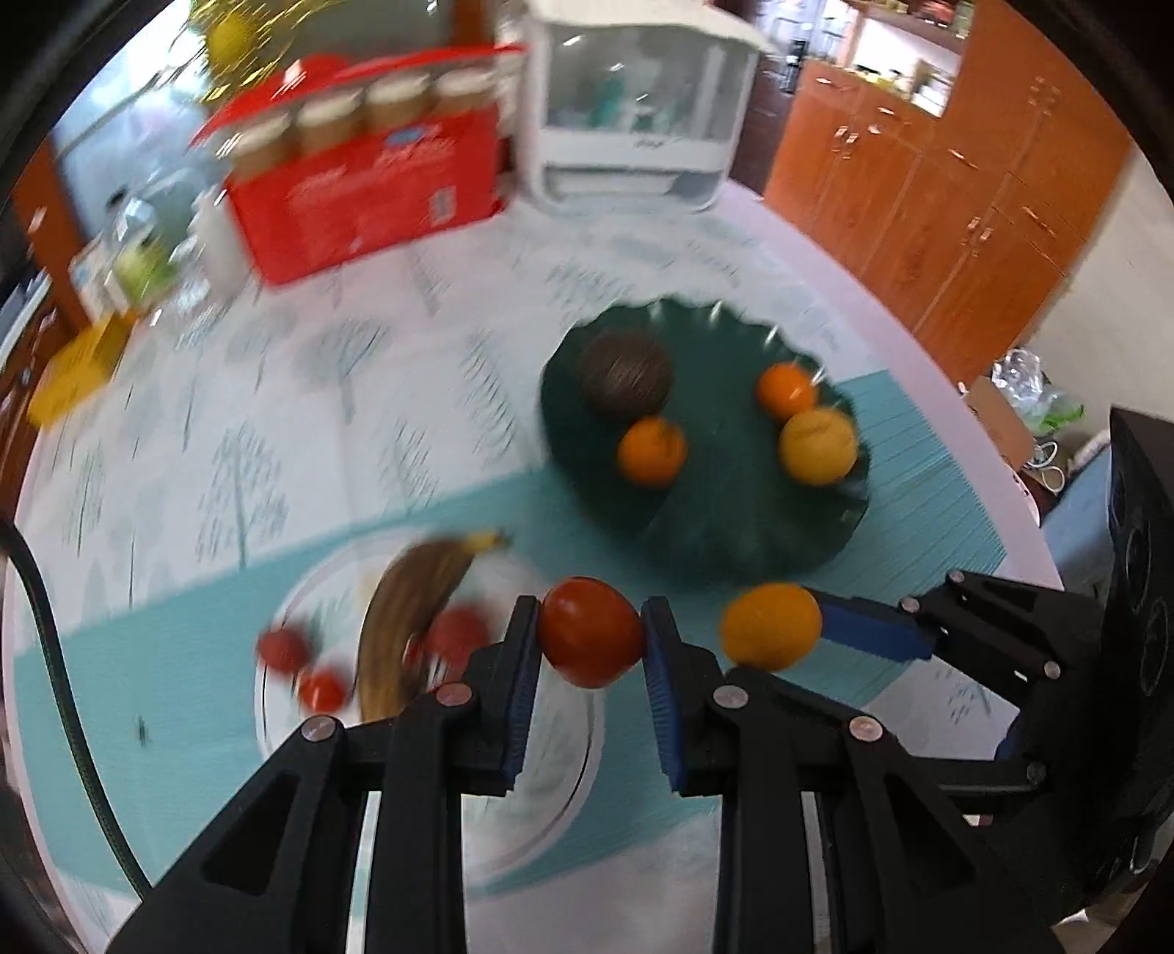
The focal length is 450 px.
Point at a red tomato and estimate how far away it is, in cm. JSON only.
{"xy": [591, 641], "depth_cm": 10.5}
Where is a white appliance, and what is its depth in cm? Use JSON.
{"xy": [639, 111], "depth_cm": 36.0}
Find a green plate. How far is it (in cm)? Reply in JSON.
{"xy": [705, 536], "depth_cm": 26.0}
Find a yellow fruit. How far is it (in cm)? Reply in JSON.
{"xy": [817, 445], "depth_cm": 25.8}
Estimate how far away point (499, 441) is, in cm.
29.4
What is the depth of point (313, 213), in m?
0.313
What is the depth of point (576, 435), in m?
0.279
